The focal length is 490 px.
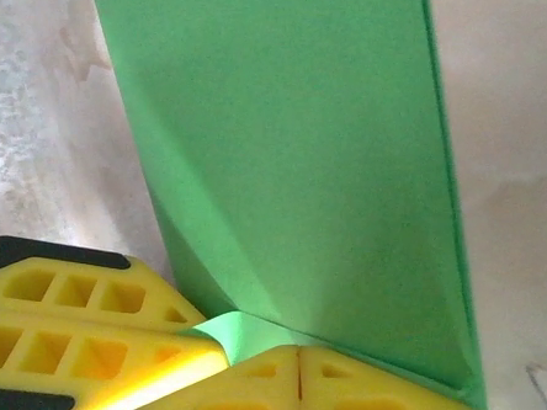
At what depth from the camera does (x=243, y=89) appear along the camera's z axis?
0.090 meters

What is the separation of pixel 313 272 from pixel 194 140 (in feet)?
0.143

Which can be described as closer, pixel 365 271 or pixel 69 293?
pixel 365 271

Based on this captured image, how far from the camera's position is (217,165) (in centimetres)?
10.6

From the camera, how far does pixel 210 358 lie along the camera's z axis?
11.9cm

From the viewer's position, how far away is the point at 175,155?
0.397 feet

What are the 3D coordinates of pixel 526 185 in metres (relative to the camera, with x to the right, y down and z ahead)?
(0.028, -0.002, 0.053)

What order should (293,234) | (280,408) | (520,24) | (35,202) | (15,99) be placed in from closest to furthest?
(520,24) < (280,408) < (293,234) < (15,99) < (35,202)

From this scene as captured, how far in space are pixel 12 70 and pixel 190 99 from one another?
196 millimetres

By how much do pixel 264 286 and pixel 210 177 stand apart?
0.027 m

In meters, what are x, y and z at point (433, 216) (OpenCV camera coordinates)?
(0.021, 0.001, 0.064)

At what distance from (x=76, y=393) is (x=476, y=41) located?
102 millimetres

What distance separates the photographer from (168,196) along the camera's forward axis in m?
0.132

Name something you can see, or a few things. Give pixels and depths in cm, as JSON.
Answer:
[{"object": "paper", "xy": [282, 110], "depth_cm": 8.3}]

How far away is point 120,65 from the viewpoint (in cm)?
13.4

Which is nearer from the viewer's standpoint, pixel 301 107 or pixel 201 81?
pixel 301 107

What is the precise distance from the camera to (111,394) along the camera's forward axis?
107 mm

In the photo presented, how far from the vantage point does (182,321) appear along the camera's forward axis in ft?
0.418
